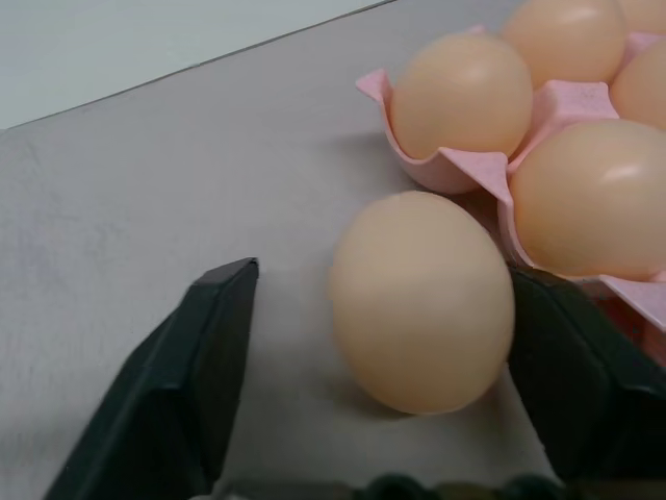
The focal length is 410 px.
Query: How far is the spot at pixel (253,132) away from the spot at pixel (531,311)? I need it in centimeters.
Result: 10.3 centimeters
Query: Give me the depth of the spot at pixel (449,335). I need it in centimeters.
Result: 7.1 centimeters
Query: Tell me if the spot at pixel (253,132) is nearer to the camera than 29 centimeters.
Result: Yes
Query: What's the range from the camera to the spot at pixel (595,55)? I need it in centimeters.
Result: 10.9 centimeters
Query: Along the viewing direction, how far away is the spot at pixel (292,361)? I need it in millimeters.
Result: 94 millimeters
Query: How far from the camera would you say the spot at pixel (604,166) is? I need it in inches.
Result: 3.1 inches
